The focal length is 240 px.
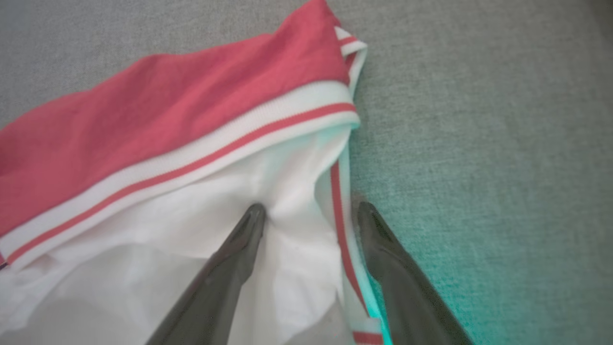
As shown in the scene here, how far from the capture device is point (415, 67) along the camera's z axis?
103 mm

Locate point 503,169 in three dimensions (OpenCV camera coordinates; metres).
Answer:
(0.077, -0.009, 0.091)

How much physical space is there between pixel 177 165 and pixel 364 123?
83mm

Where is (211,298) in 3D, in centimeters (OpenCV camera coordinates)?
(-2.6, 3.0, 6.5)

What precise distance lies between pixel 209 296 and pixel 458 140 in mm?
106

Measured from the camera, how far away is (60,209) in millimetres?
110

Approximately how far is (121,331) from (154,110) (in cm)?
10.1

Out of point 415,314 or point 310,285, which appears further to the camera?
point 310,285

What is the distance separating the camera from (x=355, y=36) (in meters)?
0.110

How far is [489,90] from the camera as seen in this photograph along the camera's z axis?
0.096 metres

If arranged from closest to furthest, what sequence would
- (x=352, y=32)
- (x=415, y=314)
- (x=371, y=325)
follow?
(x=415, y=314)
(x=371, y=325)
(x=352, y=32)

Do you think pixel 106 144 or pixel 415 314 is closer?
pixel 415 314

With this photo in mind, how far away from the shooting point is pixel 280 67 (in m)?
0.097

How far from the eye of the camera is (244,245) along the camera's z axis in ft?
0.266

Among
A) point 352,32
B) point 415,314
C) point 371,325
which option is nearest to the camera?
point 415,314

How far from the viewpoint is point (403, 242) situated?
9.3 cm

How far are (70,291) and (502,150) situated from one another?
0.200 m

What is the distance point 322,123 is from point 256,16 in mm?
81

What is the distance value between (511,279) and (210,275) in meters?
0.106

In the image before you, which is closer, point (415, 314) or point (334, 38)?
point (415, 314)

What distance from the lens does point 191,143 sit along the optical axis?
0.336ft

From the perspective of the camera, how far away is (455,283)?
0.088 m

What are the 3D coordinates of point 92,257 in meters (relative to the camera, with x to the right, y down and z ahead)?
(-0.100, 0.031, 0.107)
